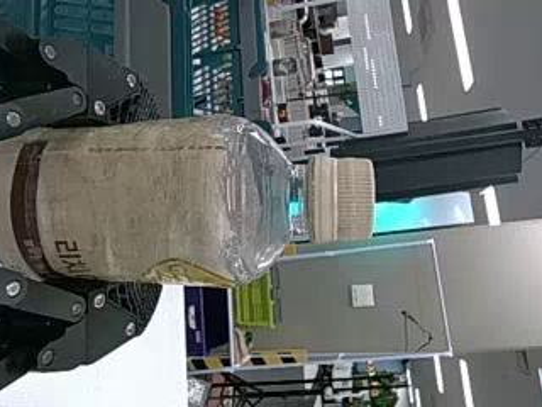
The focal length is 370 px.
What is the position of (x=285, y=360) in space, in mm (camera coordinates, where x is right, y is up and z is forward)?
(86, -909, 2130)

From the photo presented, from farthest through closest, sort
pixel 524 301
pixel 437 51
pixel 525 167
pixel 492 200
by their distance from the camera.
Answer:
pixel 437 51
pixel 492 200
pixel 525 167
pixel 524 301

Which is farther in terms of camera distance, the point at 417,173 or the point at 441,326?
the point at 441,326

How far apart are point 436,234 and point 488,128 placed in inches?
32.95

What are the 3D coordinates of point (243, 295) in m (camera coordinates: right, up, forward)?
(-0.148, -0.500, 2.008)

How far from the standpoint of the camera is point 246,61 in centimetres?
60.3

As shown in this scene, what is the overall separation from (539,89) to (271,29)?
7.988 feet

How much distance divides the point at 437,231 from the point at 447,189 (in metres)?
0.640

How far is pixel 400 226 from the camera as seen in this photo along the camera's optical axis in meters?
2.187

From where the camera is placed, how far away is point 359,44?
165.6 centimetres

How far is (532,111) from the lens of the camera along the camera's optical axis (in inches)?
112.20

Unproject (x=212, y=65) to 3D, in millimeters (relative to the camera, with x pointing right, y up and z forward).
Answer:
(-96, 230, 619)

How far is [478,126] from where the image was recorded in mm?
1480

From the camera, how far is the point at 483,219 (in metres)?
3.525

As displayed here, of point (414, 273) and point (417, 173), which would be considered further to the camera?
point (414, 273)

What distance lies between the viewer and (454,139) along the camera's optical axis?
1.424 m

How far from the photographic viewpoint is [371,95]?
1609 mm

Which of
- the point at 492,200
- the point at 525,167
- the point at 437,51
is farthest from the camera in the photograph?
the point at 437,51

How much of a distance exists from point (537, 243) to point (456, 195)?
50.4 centimetres

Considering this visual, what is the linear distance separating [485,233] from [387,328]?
0.790 m

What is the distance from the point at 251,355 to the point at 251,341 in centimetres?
8.8

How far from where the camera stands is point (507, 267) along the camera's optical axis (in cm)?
197.6

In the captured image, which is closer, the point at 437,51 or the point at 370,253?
the point at 370,253
